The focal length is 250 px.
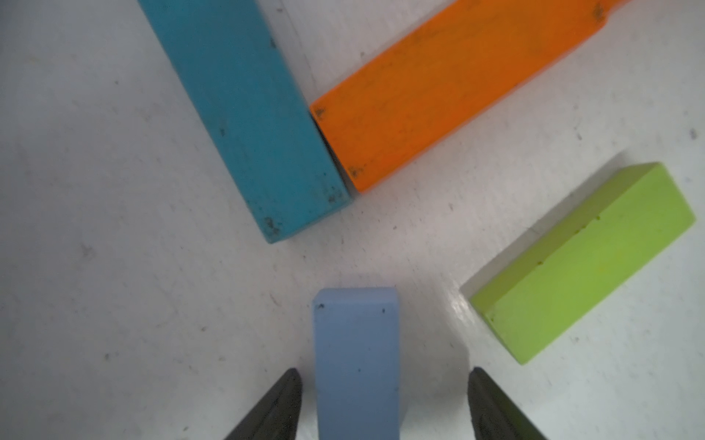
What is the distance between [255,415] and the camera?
0.066 meters

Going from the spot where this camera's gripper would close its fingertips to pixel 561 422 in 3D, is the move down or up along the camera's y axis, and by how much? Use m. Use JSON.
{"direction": "down", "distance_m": 0.018}

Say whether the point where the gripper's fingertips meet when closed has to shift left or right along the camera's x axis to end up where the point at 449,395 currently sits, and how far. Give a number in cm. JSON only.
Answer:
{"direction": "right", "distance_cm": 2.9}

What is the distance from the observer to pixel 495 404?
7.3 centimetres

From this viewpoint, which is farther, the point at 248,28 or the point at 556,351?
the point at 556,351

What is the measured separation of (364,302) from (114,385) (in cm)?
9.9

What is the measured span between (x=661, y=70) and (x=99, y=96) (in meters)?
0.185

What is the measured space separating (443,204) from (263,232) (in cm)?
6.0

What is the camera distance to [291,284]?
88 mm

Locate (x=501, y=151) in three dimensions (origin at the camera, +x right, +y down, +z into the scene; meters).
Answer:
(0.044, -0.027, 0.085)

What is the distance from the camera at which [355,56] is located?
0.080 meters

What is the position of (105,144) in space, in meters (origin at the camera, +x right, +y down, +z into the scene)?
(-0.087, -0.028, 0.081)

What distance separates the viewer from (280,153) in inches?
2.85

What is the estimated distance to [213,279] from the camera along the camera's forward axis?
0.285ft

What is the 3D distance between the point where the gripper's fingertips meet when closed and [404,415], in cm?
1.9

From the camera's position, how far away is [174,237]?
0.278ft

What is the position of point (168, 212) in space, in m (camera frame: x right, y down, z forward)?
(-0.069, -0.007, 0.084)

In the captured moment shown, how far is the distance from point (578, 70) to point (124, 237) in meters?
0.161

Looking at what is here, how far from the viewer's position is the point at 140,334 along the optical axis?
88 millimetres

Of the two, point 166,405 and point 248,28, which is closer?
point 248,28

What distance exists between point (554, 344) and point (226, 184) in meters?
0.130

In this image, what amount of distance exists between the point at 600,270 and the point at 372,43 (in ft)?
0.333

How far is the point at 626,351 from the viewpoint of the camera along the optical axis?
94 mm

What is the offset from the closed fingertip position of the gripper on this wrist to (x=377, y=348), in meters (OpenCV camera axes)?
(0.001, -0.017, -0.018)
